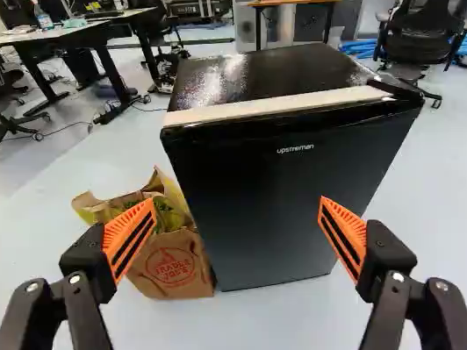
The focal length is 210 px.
(1) The brown paper bag at (170, 269) is fixed. To meet it, should the small black fridge at (270, 131) go farther from the camera or closer to the camera? Reply with one of those two words.
Solution: farther
(2) Picture-wise, does getting the brown paper bag at (170, 269) to the small black fridge at (270, 131) require moving it down or up?
Solution: up
(3) Toward the brown paper bag at (170, 269): must the small black fridge at (270, 131) shift left or right in the frame?
Solution: left
(4) is the small black fridge at (270, 131) less than 30 centimetres across
Solution: no
